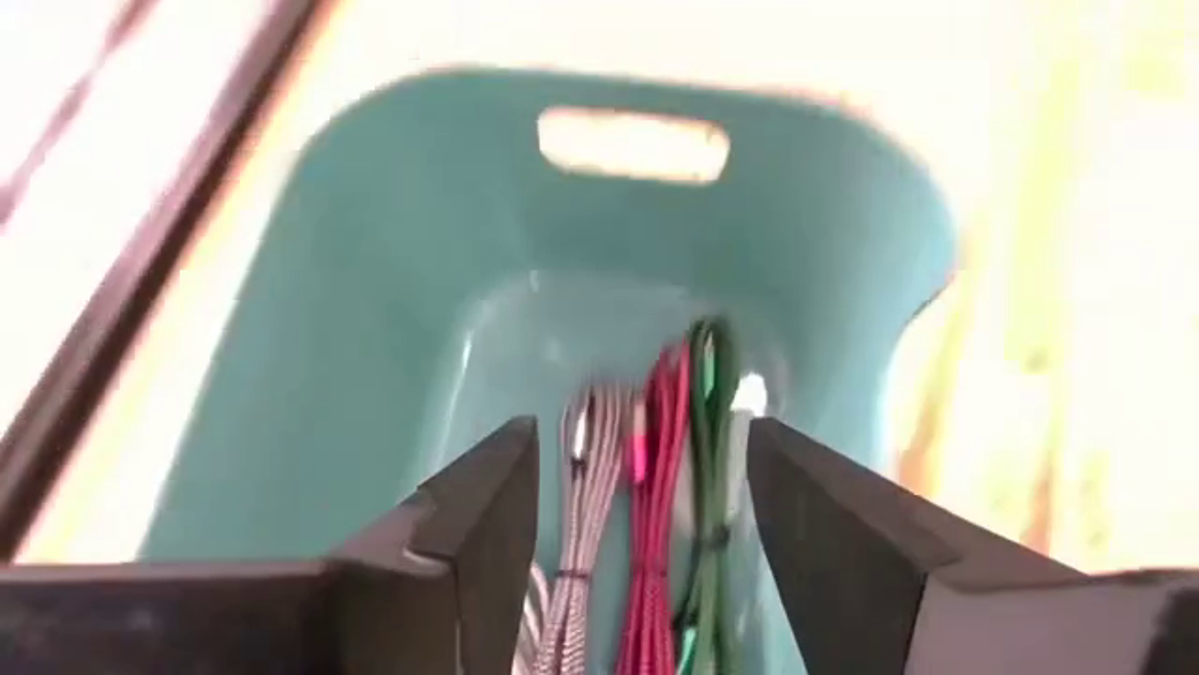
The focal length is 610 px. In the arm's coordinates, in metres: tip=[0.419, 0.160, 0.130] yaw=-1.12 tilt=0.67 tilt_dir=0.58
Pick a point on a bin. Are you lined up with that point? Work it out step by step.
Bin: pixel (473, 274)
Spot straight below the gripper: (665, 494)
Error right in the picture ≈ -0.079 m
Error up in the picture ≈ 0.093 m
Picture right, in the arm's axes = (cos(yaw), sin(yaw)) = (cos(-1.12), sin(-1.12)) = (0.436, -0.900)
Picture up, in the arm's axes = (-sin(yaw), cos(yaw)) = (0.900, 0.436)
Move = error right · picture right + error up · picture up = -0.079 · (0.436, -0.900) + 0.093 · (0.900, 0.436) = (0.049, 0.112) m
Target = tip + move = (0.419, 0.160) + (0.049, 0.112) = (0.468, 0.272) m
Length of the move = √(0.049² + 0.112²) = 0.122 m
Lined up (within 0.02 m)? 0.122 ≥ 0.02, so no
